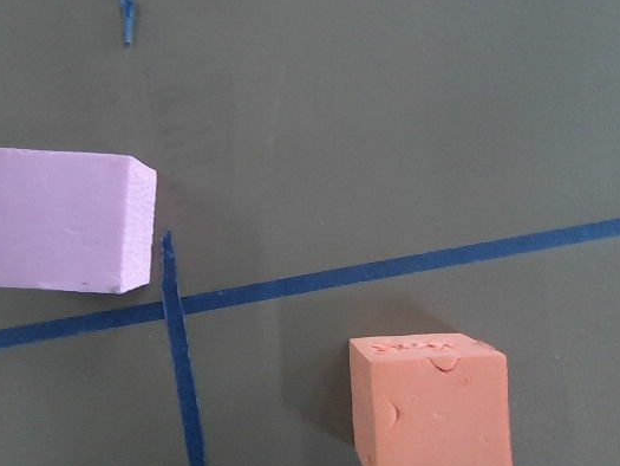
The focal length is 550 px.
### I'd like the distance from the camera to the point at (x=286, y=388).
The z-distance from the camera to the point at (x=286, y=388) is 29.7 centimeters.

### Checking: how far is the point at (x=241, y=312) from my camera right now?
Measured from the camera, the point at (x=241, y=312) is 29.5 centimeters away.

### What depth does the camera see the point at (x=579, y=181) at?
The point at (x=579, y=181) lies at roughly 31.4 centimeters from the camera.

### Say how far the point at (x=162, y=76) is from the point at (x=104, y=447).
As the crow flies, the point at (x=162, y=76) to the point at (x=104, y=447) is 19.9 centimeters.

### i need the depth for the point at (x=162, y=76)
Along the camera's viewing axis, the point at (x=162, y=76) is 29.4 centimeters out.

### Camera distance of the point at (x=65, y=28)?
The estimated depth of the point at (x=65, y=28) from the camera is 28.9 centimeters.

